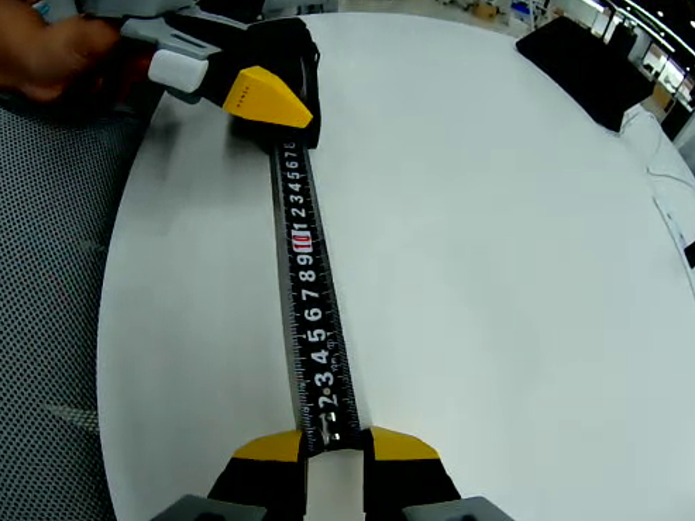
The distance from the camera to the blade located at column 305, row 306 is 5 inches.
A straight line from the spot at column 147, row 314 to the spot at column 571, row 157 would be 15 inches long.
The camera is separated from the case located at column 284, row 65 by 6 inches.
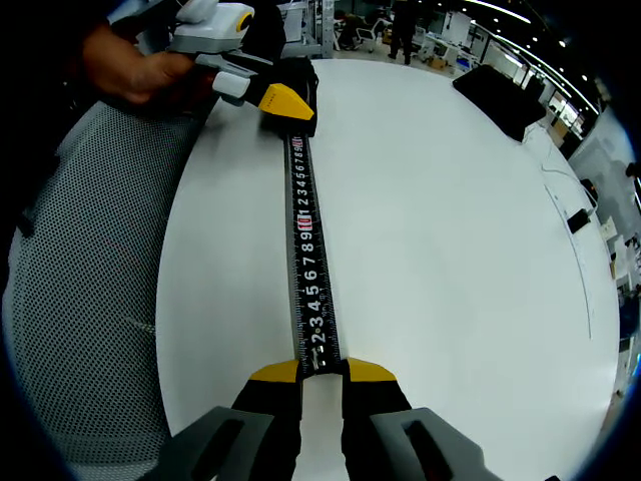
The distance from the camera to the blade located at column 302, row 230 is 6 inches.
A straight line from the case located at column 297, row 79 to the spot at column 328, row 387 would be 11 inches long.
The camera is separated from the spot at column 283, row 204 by 7 inches.
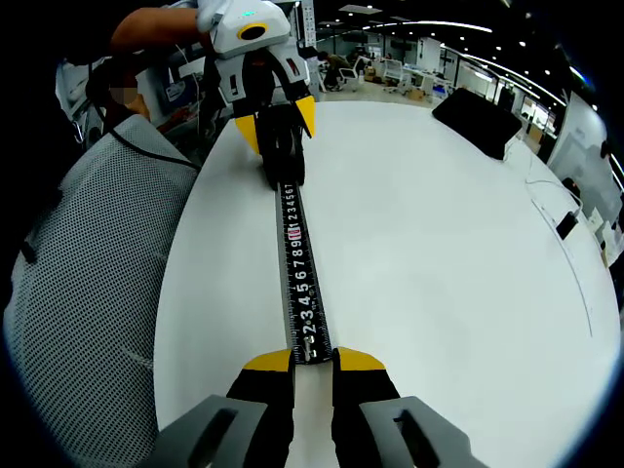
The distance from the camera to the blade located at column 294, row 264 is 6 inches.
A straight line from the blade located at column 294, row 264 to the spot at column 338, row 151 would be 8 inches long.
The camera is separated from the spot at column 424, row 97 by 107 inches.
